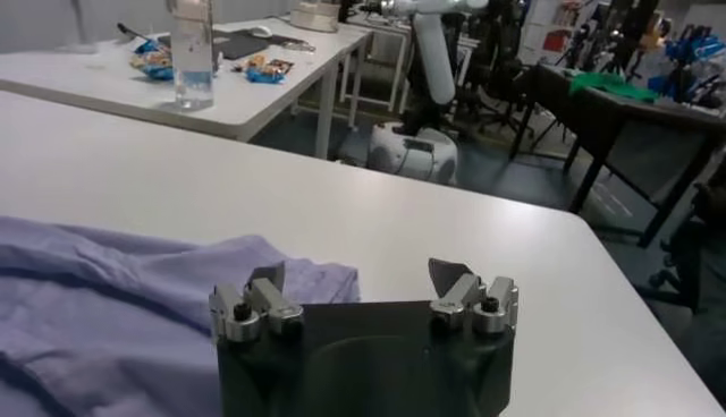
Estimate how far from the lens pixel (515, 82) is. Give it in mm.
The range from the camera to pixel (515, 82) is 3091 mm.
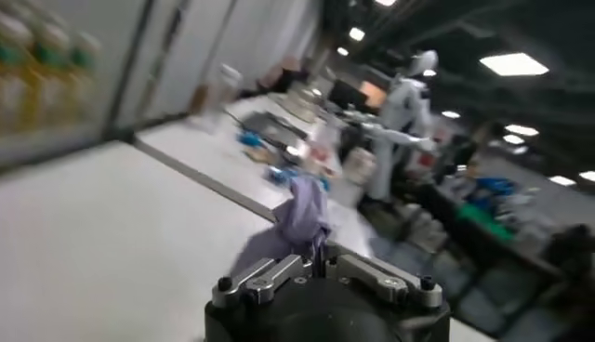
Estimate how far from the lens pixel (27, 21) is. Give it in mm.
The range from the camera to pixel (27, 21) is 500 mm.
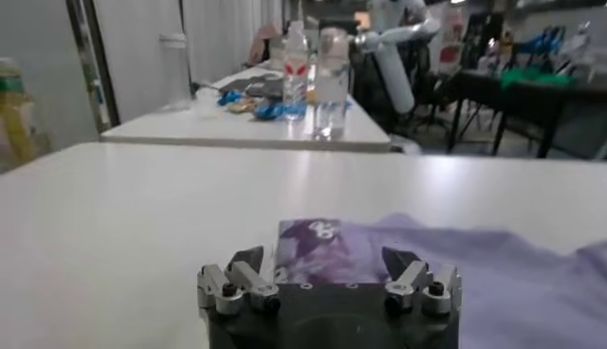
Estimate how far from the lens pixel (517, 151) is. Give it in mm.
The range from the camera to pixel (517, 151) is 3114 mm.
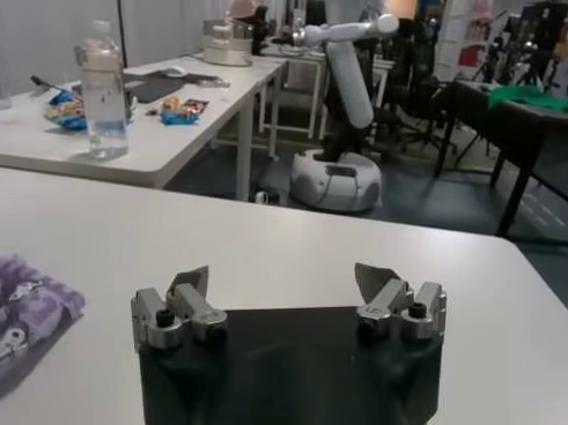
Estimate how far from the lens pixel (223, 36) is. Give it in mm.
The range from the camera to pixel (223, 36) is 2074 mm.
